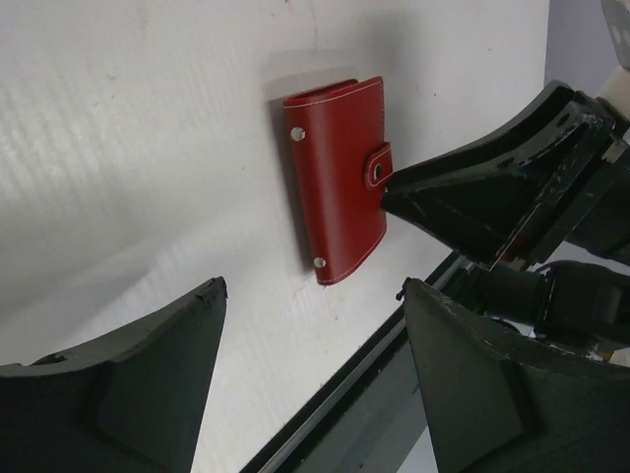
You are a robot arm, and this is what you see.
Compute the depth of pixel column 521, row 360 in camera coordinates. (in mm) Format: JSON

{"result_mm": 71}

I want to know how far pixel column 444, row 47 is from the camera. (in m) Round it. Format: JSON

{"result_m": 0.31}

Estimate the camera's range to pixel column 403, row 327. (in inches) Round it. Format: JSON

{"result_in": 14}

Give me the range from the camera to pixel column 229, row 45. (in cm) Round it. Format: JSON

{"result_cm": 16}

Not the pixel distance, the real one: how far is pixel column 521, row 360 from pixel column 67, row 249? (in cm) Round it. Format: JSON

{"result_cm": 14}

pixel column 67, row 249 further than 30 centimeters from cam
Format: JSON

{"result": false}

